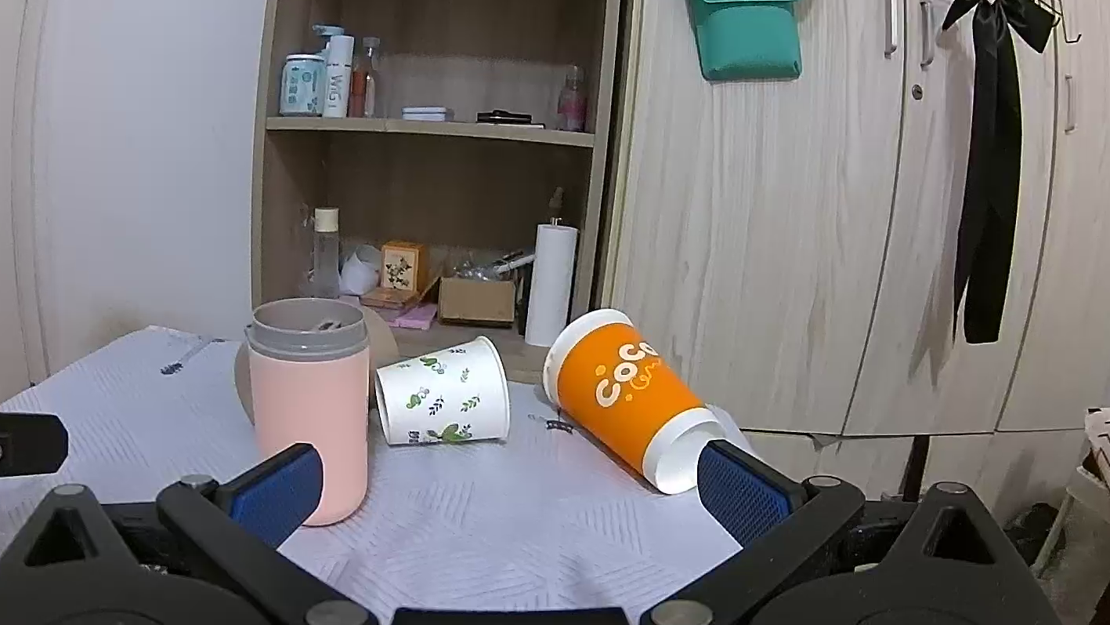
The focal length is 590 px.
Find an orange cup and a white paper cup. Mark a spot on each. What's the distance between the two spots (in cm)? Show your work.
Orange cup: at (603, 375), depth ≈ 39.6 cm
White paper cup: at (451, 396), depth ≈ 37.2 cm
Offset across the image ≈ 10.2 cm
Depth offset = 39.6 - 37.2 = 2.4 cm
Total distance = sqrt(offset across the image^2 + depth offset^2) = sqrt(10.2^2 + 2.4^2) = 10.5 cm
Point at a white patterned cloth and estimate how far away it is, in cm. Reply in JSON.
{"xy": [534, 520], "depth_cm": 32.1}
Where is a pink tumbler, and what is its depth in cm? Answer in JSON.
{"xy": [308, 347], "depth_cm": 25.3}
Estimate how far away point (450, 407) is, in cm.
37.2
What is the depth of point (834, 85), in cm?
61.8
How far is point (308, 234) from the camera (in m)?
0.933
